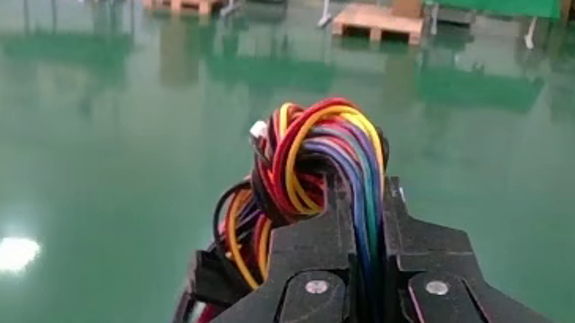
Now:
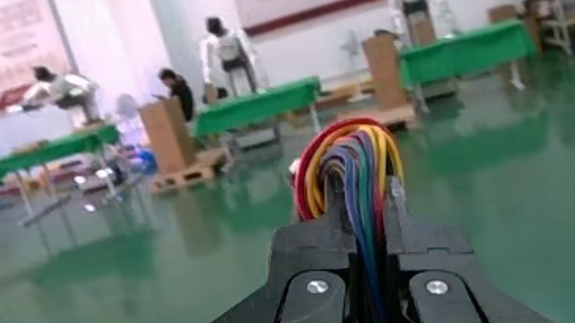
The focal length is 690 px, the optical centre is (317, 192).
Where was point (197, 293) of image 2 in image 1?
[151, 123]
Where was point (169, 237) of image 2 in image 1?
[148, 56]
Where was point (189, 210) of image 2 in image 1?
[175, 38]
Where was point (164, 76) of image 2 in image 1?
out of view
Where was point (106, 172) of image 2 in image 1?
out of view
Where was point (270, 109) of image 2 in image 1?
out of view
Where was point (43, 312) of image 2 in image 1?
[1, 83]
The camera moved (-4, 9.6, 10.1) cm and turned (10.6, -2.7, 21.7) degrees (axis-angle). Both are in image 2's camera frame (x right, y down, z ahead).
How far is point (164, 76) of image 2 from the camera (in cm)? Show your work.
Match in image 1: out of view, so can't triangulate
Depth ~ 821.9 cm
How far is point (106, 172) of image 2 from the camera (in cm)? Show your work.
Match in image 1: out of view, so can't triangulate
Depth ~ 696.5 cm
